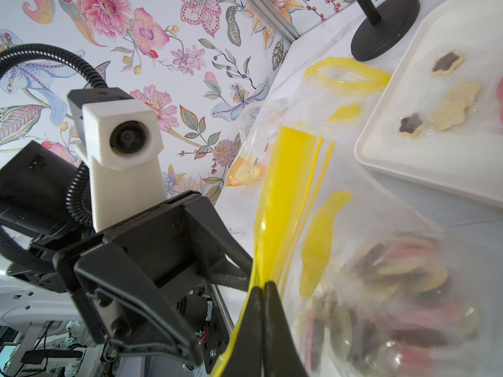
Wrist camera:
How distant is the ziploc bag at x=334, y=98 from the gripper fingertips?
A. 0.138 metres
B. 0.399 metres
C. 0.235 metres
B. 0.399 metres
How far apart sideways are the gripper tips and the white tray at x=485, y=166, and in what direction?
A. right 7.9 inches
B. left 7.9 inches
A. right 7.9 inches
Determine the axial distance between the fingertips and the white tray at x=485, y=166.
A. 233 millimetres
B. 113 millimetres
B. 113 millimetres
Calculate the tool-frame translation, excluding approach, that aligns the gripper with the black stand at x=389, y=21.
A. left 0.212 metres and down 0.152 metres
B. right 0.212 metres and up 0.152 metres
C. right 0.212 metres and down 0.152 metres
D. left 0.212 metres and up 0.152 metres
B. right 0.212 metres and up 0.152 metres
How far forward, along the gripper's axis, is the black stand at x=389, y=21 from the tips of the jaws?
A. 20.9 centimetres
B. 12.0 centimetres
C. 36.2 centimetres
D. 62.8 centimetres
C. 36.2 centimetres
